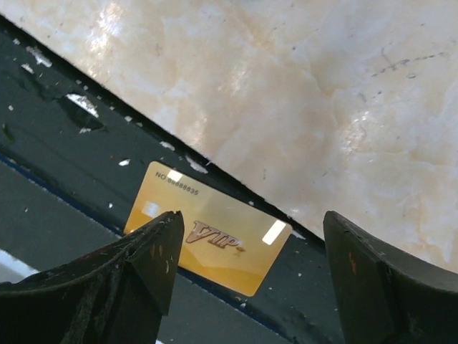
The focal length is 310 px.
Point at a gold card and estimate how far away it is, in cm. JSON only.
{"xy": [236, 236], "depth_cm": 17.6}
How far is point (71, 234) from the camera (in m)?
0.177
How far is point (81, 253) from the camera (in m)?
0.181
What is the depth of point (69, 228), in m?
0.176
